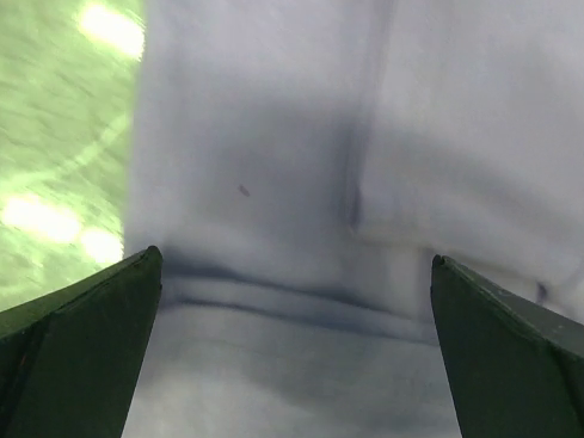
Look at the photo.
Q1. How far is the lavender-purple cloth t-shirt located at (293, 158) from where the picture was taken? No need to be exact. Tell me briefly.
A1. The lavender-purple cloth t-shirt located at (293, 158) appears at a camera distance of 17 cm.

Q2. Along the viewing direction, how far away is point (460, 208)? No need to be exact. Tell me briefly.
A2. The distance between the lens and point (460, 208) is 18 cm.

Q3. How far away does point (471, 14) sit from the point where this was shot? No need to be exact. Tell me briefly.
A3. Point (471, 14) appears at a camera distance of 16 cm.

